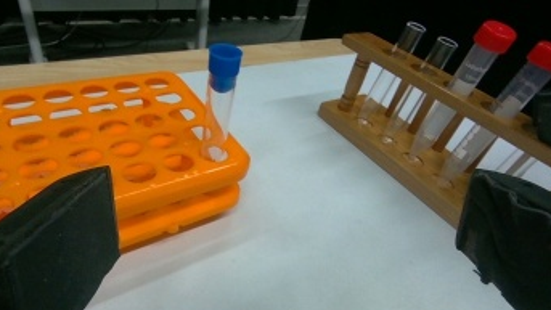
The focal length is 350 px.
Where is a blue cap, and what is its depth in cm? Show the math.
Location: (224, 52)
Endpoints: (225, 44), (225, 90)
Span in pixels = 90 - 44 = 46 px
Real span ≈ 2.2 cm
Depth = focal length · real span / span in pixels = 350 · 2.2 / 46 = 16.7 cm
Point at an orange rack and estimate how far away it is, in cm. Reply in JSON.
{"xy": [2, 140], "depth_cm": 18.7}
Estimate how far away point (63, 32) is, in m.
1.759
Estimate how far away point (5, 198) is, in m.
0.160
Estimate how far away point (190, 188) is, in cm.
19.4
